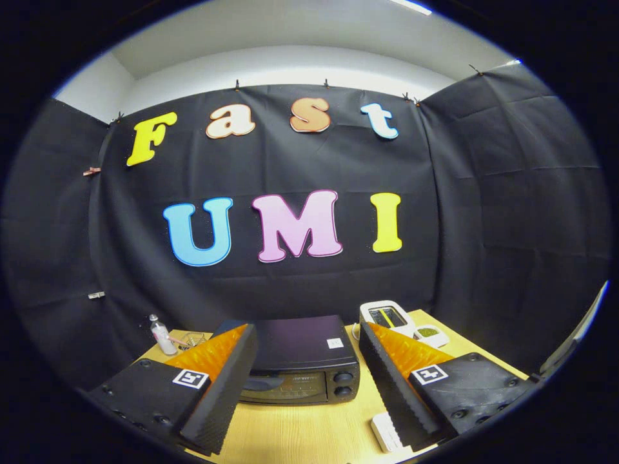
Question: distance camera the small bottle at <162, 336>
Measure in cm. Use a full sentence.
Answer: The camera is separated from the small bottle at <162, 336> by 51.1 cm.

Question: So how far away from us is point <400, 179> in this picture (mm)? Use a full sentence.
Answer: Point <400, 179> sits 1013 mm from the camera.

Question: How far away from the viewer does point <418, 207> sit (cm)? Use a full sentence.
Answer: In camera coordinates, point <418, 207> has a depth of 102.7 cm.

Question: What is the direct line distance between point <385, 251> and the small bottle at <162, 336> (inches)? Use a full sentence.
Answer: The vector from point <385, 251> to the small bottle at <162, 336> has a length of 41.4 in.

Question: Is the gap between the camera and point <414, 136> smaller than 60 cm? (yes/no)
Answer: no

